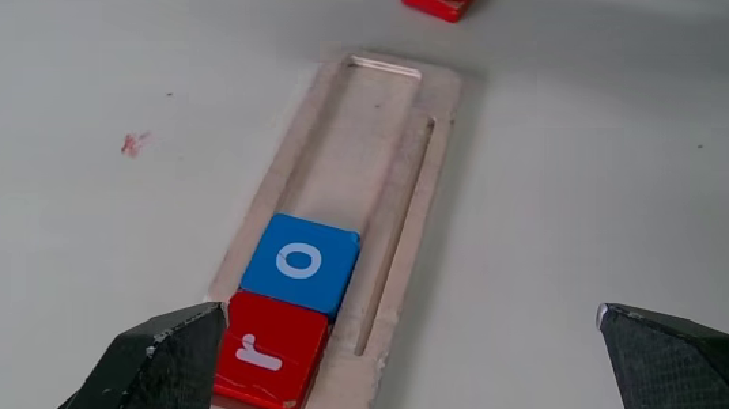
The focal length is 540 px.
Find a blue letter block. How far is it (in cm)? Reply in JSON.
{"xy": [301, 265], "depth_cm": 17.1}
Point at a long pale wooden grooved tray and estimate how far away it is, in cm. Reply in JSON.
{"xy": [361, 151], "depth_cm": 20.1}
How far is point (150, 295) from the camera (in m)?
0.168
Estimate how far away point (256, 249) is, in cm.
17.2
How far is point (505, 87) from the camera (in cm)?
22.5
